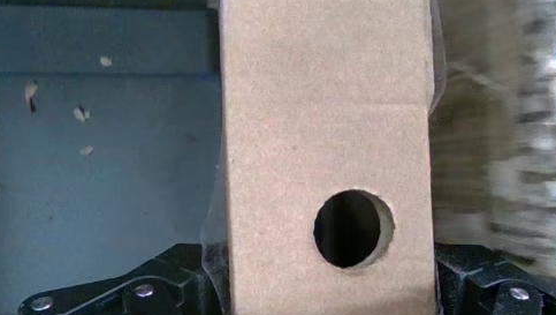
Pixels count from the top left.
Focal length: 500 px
the box seen at (x=326, y=130) depth - 119 mm
closest to lens, the spot at pixel (x=375, y=68) or the spot at pixel (x=213, y=112) - The spot at pixel (x=375, y=68)
depth of the spot at pixel (x=70, y=84) - 324 mm
farther object (the spot at pixel (x=395, y=156) | the spot at pixel (x=183, y=203)) - The spot at pixel (x=183, y=203)
